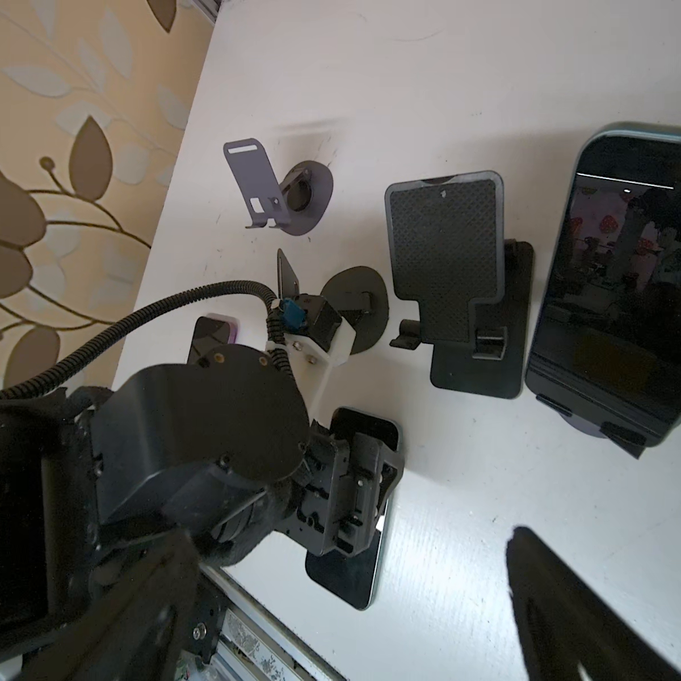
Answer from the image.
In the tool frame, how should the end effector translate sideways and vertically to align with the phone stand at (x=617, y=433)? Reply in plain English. To line the gripper up with the phone stand at (x=617, y=433) in its own frame, it should move 14.5 centimeters right and 5.2 centimeters down.
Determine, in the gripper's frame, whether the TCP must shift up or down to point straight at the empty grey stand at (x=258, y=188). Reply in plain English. For pointing at the empty grey stand at (x=258, y=188), the required vertical shift in the end effector's frame is up.
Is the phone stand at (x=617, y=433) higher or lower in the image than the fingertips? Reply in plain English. In the image, the phone stand at (x=617, y=433) appears higher than the fingertips.
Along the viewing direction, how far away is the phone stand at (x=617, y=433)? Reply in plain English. The phone stand at (x=617, y=433) lies at roughly 20.6 centimeters from the camera.
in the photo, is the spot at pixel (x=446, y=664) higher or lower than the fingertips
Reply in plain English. The spot at pixel (x=446, y=664) is lower in the photo.
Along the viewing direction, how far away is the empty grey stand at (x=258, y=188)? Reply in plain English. The empty grey stand at (x=258, y=188) lies at roughly 39.2 centimeters from the camera.
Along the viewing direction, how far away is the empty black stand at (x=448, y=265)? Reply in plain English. The empty black stand at (x=448, y=265) lies at roughly 22.2 centimeters from the camera.
